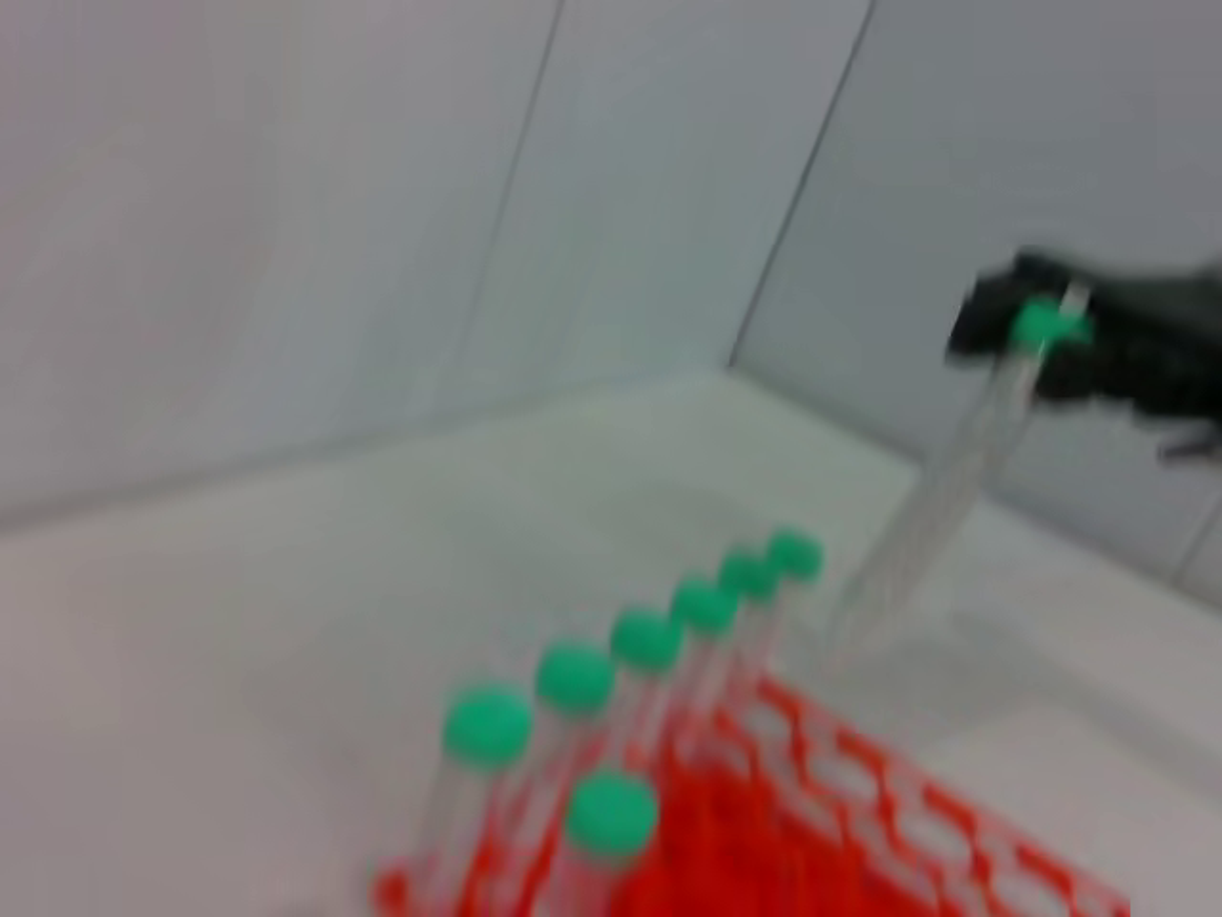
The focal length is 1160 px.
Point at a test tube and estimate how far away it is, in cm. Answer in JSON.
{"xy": [613, 807], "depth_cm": 26.7}
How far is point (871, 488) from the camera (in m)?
0.859
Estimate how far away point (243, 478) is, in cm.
57.6
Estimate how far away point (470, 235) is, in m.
0.633
